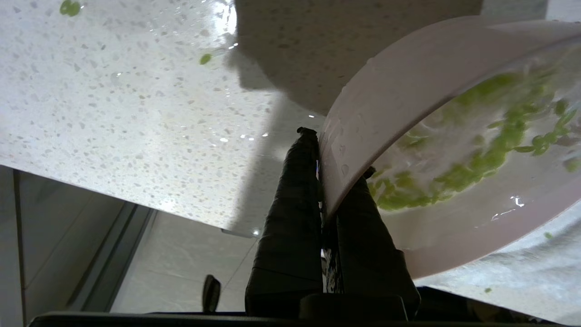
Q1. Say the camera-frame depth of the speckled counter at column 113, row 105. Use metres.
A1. 0.185 m

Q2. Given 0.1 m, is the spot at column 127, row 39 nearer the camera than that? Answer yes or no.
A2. no

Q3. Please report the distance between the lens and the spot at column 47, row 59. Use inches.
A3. 6.5 in

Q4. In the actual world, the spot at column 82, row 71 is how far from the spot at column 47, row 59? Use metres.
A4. 0.018 m

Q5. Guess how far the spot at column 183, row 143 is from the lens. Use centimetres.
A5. 20.5 cm

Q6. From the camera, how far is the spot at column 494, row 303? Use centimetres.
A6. 36.5 cm

